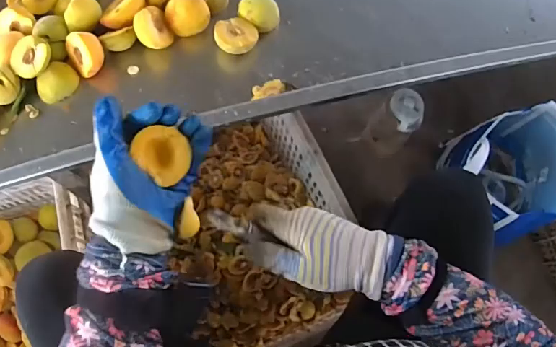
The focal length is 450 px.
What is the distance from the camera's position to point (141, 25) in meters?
0.573

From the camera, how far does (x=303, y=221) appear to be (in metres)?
0.418

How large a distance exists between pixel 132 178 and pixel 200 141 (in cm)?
7.8

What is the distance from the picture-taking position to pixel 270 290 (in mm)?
749

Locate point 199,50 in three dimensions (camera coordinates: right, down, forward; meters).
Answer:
(-0.109, -0.182, 0.633)

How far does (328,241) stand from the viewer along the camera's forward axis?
0.403 metres

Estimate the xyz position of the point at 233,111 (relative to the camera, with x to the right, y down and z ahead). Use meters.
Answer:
(-0.052, -0.075, 0.536)

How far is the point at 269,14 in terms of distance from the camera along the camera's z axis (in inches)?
24.31

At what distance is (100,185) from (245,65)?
33.4 cm

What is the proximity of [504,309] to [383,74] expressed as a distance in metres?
0.326

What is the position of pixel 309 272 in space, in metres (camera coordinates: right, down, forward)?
(0.030, 0.088, 0.398)

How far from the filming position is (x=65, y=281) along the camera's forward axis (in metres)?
0.408

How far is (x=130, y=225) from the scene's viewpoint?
1.148 ft

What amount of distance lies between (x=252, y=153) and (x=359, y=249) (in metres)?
0.583

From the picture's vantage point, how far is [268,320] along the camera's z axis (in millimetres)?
745

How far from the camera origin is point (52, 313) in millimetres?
397
